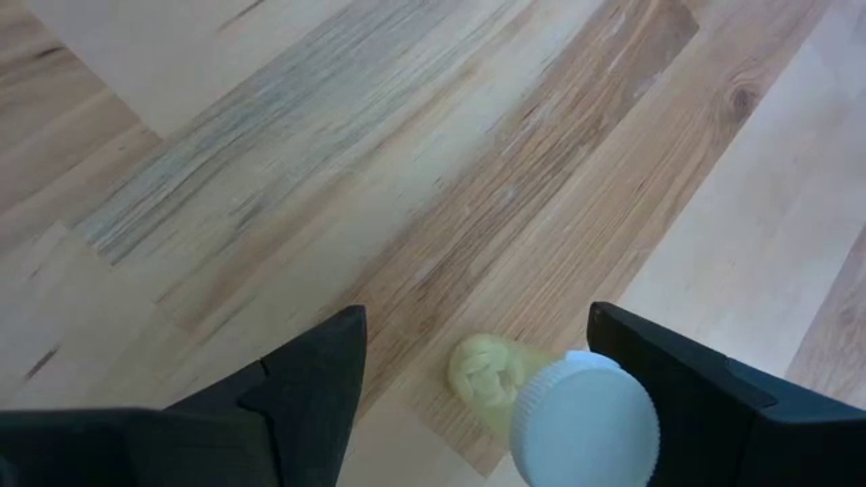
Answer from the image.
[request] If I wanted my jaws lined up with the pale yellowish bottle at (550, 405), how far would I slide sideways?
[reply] 0.3 inches right to line up with the pale yellowish bottle at (550, 405).
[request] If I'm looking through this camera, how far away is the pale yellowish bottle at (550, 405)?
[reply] It's 2.5 inches away.
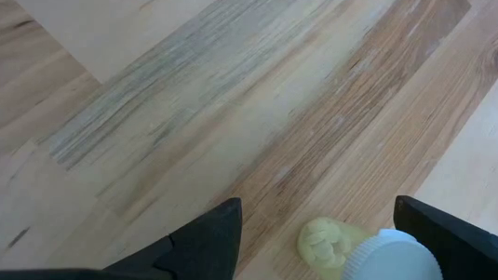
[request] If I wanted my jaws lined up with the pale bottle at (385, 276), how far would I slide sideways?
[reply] 0.4 inches right to line up with the pale bottle at (385, 276).
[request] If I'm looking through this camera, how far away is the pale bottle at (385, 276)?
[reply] It's 2.6 inches away.
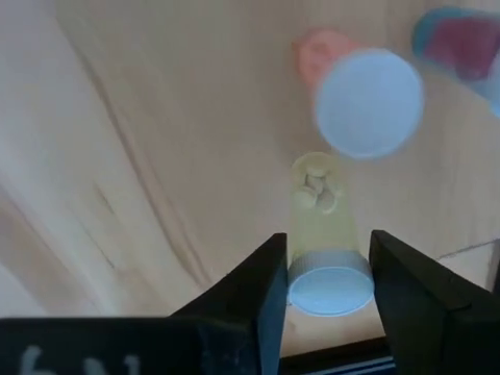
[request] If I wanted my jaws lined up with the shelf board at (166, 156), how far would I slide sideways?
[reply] 3.3 inches left to line up with the shelf board.
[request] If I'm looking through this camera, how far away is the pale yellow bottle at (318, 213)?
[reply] It's 4.1 inches away.
